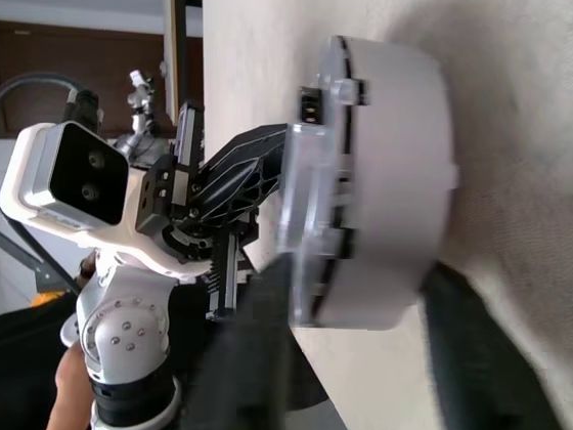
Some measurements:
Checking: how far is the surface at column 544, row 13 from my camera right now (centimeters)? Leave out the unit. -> 8.4
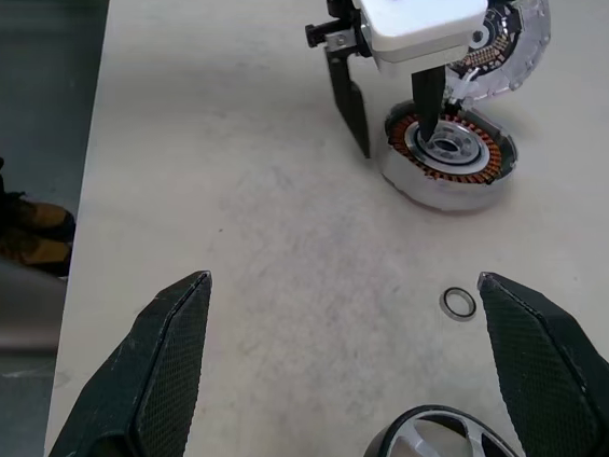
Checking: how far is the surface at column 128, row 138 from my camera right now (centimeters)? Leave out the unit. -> 27.5
